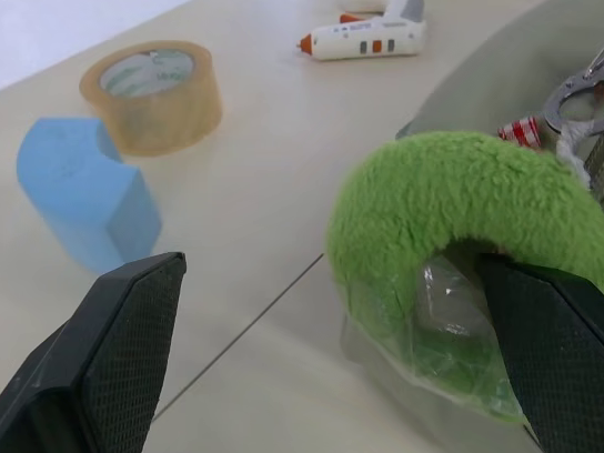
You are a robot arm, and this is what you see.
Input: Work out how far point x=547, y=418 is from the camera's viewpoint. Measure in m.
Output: The camera is 0.074 m from point x=547, y=418.
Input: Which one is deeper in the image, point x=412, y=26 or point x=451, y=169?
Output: Point x=412, y=26, it's more distant.
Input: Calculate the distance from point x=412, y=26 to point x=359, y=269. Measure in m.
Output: About 0.364 m apart.
